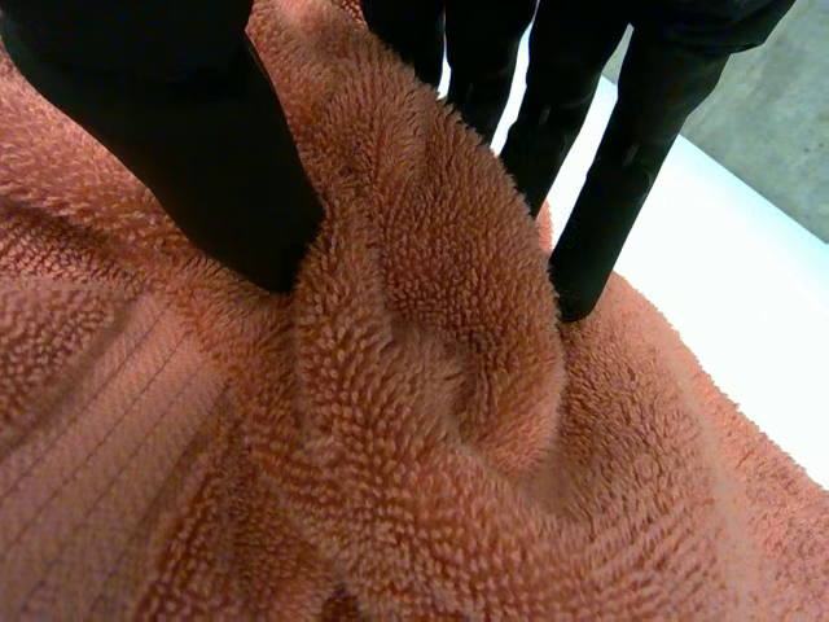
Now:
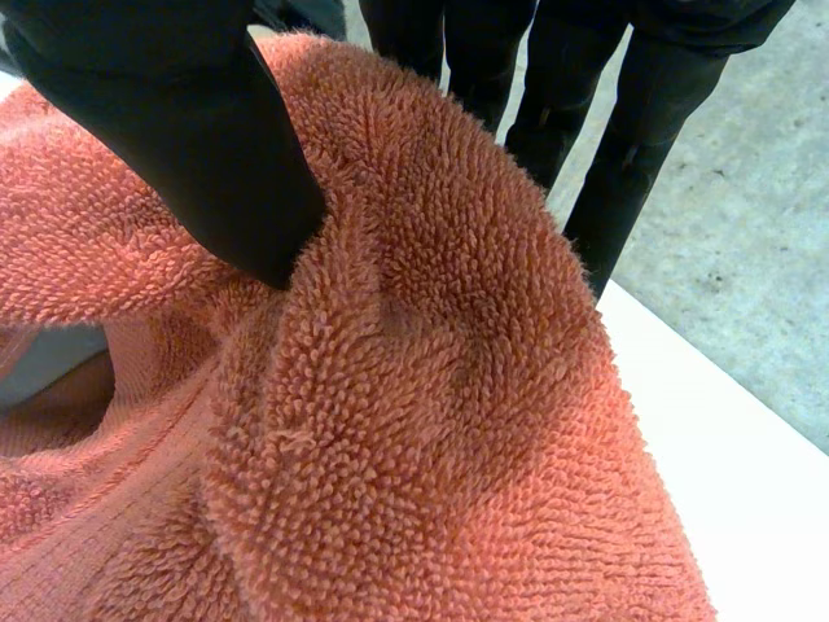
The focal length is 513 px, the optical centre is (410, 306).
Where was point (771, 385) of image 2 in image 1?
out of view
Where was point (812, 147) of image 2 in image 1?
out of view
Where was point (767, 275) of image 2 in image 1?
out of view
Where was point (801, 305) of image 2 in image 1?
out of view
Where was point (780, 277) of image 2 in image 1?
out of view
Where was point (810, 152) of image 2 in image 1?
out of view
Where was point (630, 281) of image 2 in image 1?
[794, 203]
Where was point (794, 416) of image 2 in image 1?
out of view
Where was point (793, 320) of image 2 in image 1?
out of view
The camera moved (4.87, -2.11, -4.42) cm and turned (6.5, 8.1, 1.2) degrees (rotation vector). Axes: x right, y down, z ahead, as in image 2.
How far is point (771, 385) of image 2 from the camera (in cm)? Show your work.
In image 1: out of view, so can't triangulate
Estimated depth: about 56.8 cm
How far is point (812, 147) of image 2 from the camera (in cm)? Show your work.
In image 1: out of view, so can't triangulate
Estimated depth: about 51.2 cm
